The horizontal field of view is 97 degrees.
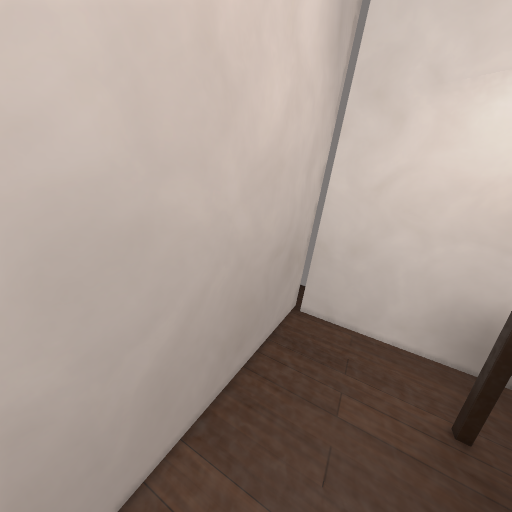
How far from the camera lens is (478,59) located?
3.630 feet

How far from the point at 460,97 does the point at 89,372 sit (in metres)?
1.850

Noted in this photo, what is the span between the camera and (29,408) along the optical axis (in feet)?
1.145

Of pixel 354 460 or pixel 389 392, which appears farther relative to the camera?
pixel 389 392

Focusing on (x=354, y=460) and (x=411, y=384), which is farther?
(x=411, y=384)

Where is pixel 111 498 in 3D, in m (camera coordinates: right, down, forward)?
(-0.354, 0.595, 0.557)

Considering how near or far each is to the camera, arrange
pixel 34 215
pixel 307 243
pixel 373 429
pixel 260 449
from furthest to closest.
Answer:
pixel 307 243
pixel 373 429
pixel 260 449
pixel 34 215

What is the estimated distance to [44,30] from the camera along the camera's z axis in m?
0.263

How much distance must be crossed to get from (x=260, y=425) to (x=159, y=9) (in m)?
1.166

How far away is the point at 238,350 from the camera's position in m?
1.033

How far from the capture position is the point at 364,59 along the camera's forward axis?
4.312 ft

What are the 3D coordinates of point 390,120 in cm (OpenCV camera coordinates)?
(77.5, -78.0, 130.8)

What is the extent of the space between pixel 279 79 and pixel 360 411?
1.332 metres

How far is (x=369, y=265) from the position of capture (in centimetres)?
149.4

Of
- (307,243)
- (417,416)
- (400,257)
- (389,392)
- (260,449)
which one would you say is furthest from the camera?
(307,243)

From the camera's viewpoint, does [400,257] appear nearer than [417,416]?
No

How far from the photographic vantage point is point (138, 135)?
388 mm

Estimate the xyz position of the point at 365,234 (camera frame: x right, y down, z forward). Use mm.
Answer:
(710, -139, 1472)

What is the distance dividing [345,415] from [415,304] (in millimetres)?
848

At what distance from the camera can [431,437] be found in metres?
0.920

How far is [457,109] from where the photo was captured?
1171 millimetres

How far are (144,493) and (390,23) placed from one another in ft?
7.440

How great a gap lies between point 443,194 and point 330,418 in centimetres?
128.7
